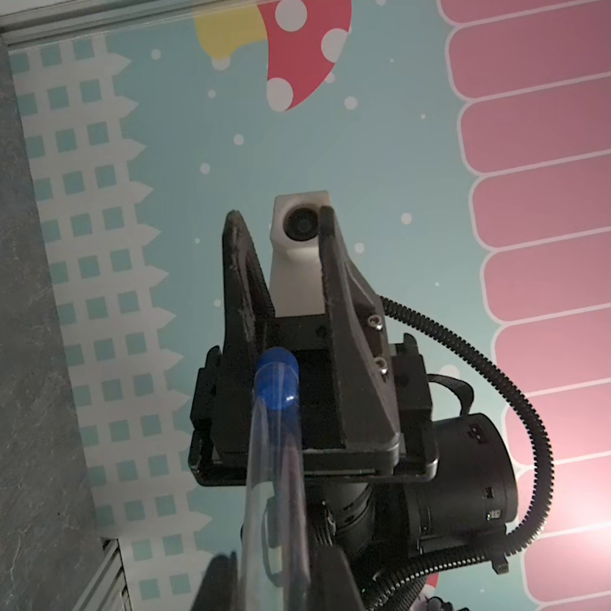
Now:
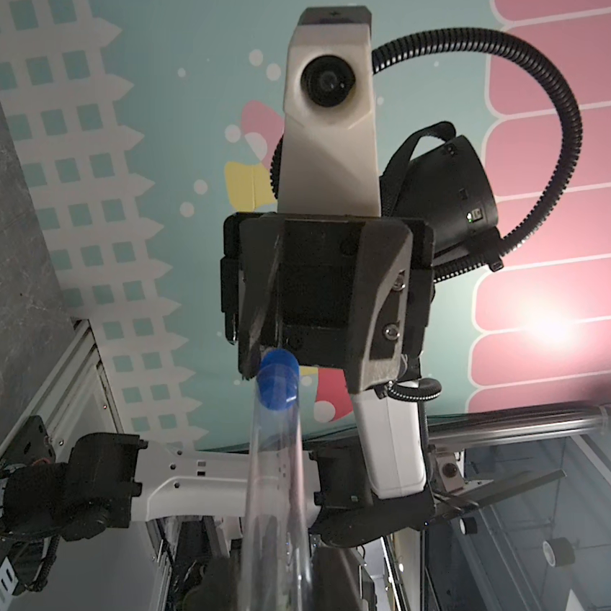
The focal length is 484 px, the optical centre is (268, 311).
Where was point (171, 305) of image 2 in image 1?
[203, 520]
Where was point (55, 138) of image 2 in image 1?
[103, 363]
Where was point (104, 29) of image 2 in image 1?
[153, 274]
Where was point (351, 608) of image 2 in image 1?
on the gripper
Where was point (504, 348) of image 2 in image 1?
[558, 555]
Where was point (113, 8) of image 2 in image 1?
[162, 258]
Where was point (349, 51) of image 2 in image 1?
moved
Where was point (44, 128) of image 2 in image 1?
[95, 355]
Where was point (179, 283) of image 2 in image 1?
[211, 495]
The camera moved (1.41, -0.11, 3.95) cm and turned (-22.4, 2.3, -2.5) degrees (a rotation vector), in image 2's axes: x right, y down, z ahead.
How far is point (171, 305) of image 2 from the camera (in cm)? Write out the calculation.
Same point in image 1: (203, 520)
Lens distortion: small, but non-square pixels can throw off triangulation
Estimated depth ≈ 76.7 cm
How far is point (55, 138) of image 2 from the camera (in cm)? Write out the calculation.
Same point in image 1: (103, 363)
Lens distortion: small, but non-square pixels can throw off triangulation
Estimated depth ≈ 66.1 cm
